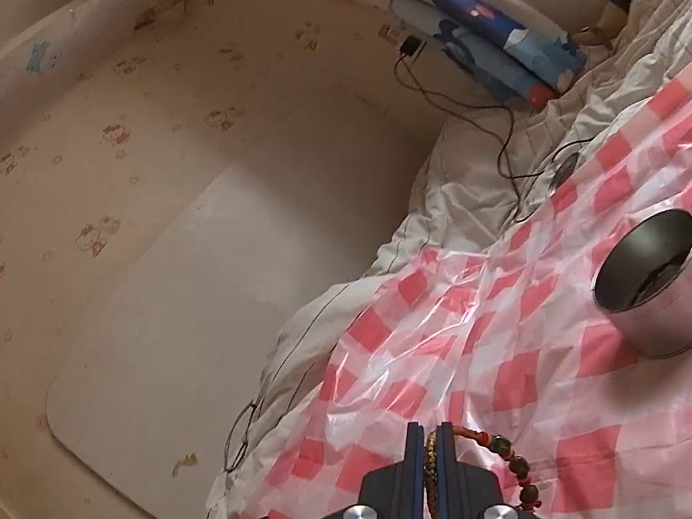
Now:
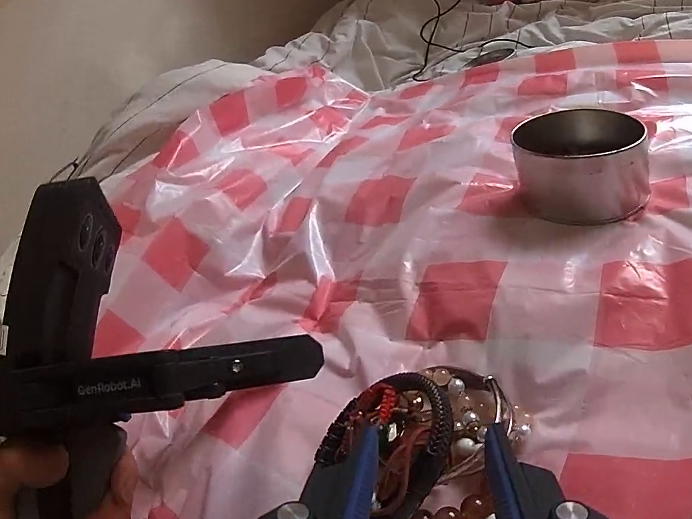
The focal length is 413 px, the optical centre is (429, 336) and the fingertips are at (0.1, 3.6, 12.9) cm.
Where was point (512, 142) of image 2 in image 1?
[597, 298]
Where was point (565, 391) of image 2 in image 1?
out of view
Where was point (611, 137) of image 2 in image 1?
[678, 240]
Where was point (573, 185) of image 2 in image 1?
[658, 322]
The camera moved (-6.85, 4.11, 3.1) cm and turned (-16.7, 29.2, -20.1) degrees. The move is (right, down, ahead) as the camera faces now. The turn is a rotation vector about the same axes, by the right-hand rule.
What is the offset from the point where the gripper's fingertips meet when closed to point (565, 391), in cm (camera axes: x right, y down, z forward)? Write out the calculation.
Same point in image 1: out of view, so can't triangulate
Depth ≈ 17.6 cm
Right of the camera ≈ 6.1 cm
Down from the camera ≈ 2.4 cm
Offset = (right, down, depth) - fingertips = (6.1, 2.4, 17.6) - (0.1, 3.6, 12.9) = (6.0, -1.2, 4.7) cm
Between the fingers? no
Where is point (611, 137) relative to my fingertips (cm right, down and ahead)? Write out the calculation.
Same point in image 1: (678, 240)
Lens distortion: noticeable, but triangulation still works here
Corrected for the turn = (678, 240) rotated by (16.7, -29.2, 20.1) degrees = (490, 182)
Parallax in x = 490 - 611 = -121 px
Pixels from centre = 490 - 429 = 61 px
Depth = (focal length * move right - pixels from centre * move ahead) / parallax = (413 * (-6.85) - 61 * 3.1) / (-121) = (-2829.05 - 189.1) / (-121) = -3018.15 / (-121) = 24.9 cm
Right of the camera ≈ 12.9 cm
Down from the camera ≈ -14.2 cm
Offset = (right, down, depth) - fingertips = (12.9, -14.2, 24.9) - (0.1, 3.6, 12.9) = (12.8, -17.8, 12.0) cm
Between the fingers? no
